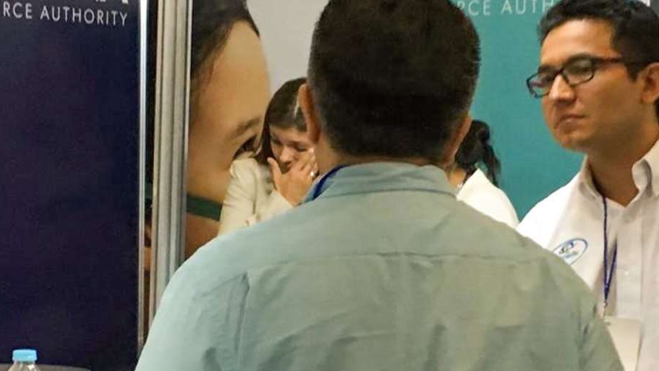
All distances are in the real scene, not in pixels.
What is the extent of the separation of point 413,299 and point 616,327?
3.47 feet

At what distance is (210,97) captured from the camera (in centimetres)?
534

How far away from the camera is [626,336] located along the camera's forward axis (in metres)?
2.23

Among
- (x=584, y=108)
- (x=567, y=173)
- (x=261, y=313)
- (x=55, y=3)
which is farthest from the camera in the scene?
(x=55, y=3)

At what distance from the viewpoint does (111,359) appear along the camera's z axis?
229 inches

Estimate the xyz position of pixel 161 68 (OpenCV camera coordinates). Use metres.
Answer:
(-0.26, -0.18, 2.05)

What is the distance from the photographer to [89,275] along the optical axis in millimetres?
5690

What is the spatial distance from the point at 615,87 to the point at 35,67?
3.51 metres

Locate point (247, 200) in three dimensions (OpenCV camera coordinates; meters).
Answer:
(-0.32, 0.06, 5.27)

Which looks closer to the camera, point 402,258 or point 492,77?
point 402,258

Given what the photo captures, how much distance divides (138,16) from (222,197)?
3.13 feet

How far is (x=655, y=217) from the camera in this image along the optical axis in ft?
7.47

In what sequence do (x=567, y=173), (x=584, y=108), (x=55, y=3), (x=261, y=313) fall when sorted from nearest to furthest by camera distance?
1. (x=261, y=313)
2. (x=584, y=108)
3. (x=567, y=173)
4. (x=55, y=3)

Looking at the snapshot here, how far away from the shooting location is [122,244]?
5.82m

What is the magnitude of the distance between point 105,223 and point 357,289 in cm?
457

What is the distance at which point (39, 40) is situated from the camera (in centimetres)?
537

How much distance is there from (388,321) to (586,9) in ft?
4.18

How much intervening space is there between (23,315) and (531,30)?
238 centimetres

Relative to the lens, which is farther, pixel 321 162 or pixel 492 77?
pixel 492 77

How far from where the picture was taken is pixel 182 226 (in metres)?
2.07

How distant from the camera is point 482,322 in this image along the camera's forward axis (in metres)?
1.28

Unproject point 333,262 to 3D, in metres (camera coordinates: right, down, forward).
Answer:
(0.00, 0.07, 1.27)
